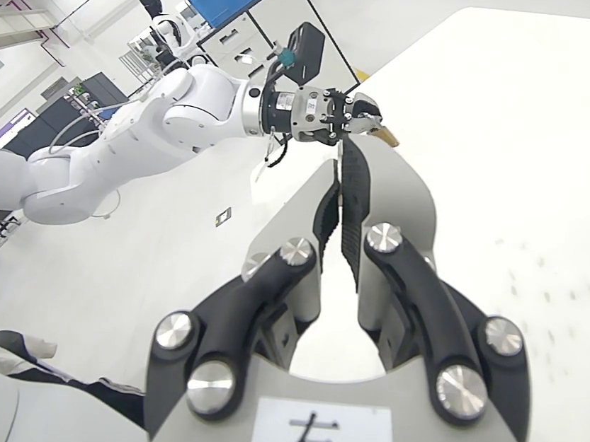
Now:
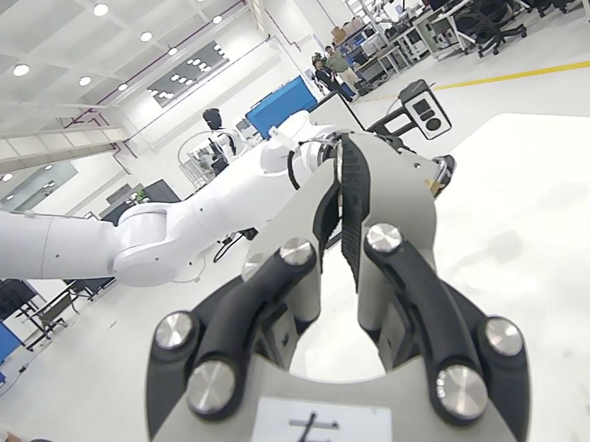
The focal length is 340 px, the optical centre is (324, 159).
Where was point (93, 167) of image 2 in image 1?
[21, 59]
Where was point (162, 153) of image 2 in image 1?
[98, 43]
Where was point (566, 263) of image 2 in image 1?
[510, 159]
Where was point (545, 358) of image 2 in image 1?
[479, 245]
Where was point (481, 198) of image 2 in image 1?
[436, 95]
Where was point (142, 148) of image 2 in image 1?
[74, 36]
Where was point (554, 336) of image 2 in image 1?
[489, 225]
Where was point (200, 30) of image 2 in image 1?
out of view
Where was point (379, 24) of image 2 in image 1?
out of view
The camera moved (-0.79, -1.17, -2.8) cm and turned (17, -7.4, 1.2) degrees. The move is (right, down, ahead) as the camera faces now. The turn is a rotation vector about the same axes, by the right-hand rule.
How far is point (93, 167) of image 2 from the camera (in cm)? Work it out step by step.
Same point in image 1: (21, 59)
Lens distortion: too large to triangulate
Depth ≈ 629.8 cm
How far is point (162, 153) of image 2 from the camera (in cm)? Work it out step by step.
Same point in image 1: (98, 43)
Lens distortion: too large to triangulate
Depth ≈ 655.3 cm
